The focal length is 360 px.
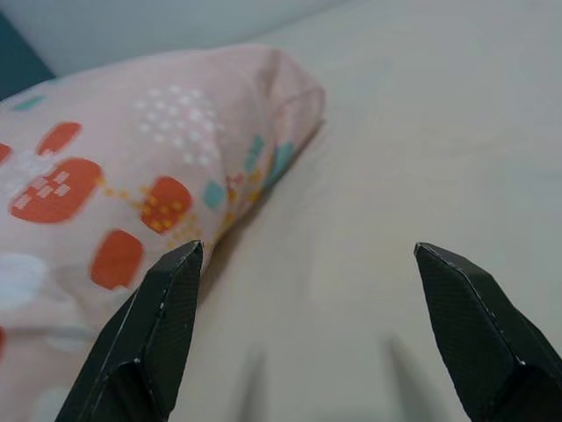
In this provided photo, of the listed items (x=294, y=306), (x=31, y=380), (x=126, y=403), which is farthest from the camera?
(x=294, y=306)

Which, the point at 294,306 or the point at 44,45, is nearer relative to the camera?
the point at 294,306

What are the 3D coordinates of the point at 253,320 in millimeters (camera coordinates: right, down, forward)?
(-18, 74, 231)

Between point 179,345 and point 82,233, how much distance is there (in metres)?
0.138

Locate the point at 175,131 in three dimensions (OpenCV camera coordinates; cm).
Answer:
(-7.4, -5.2, 24.9)

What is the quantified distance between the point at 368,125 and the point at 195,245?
0.271 m

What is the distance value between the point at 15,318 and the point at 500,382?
18.7 cm

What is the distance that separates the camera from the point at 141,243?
21.5cm

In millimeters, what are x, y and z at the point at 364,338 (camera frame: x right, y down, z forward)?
(46, 72, 193)

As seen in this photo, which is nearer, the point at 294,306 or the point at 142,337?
the point at 142,337

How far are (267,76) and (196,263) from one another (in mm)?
271

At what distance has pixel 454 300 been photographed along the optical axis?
0.088 meters

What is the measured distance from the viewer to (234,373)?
209 millimetres

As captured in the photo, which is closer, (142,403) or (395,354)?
(142,403)

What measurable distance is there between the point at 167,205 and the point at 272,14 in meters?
0.729

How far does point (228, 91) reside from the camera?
0.950ft

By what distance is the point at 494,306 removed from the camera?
77 millimetres

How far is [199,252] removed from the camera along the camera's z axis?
112 millimetres

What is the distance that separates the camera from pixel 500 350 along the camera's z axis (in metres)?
0.071

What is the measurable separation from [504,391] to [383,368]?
0.119 m

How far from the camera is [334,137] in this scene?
347mm

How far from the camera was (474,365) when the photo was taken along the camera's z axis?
3.04 inches

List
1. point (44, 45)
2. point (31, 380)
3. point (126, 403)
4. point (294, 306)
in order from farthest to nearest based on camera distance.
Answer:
point (44, 45)
point (294, 306)
point (31, 380)
point (126, 403)
